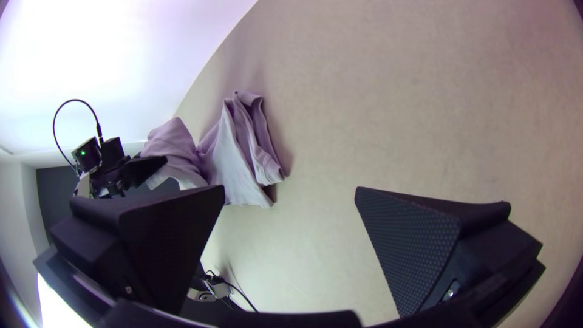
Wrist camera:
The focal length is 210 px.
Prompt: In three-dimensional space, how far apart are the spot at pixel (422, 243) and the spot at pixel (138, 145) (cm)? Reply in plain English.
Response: Straight-line distance, the spot at pixel (422, 243) to the spot at pixel (138, 145): 138.7 cm.

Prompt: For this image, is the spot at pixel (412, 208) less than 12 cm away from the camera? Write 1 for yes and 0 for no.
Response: 1

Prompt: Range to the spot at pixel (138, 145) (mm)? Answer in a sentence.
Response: Measured from the camera, the spot at pixel (138, 145) is 1035 mm away.

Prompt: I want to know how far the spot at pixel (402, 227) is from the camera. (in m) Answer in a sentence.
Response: Measured from the camera, the spot at pixel (402, 227) is 0.062 m away.

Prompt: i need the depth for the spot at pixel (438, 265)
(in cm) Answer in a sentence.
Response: The spot at pixel (438, 265) is at a depth of 4.1 cm.

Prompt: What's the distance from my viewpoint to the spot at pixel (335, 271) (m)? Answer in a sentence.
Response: From the lens, the spot at pixel (335, 271) is about 0.246 m away.

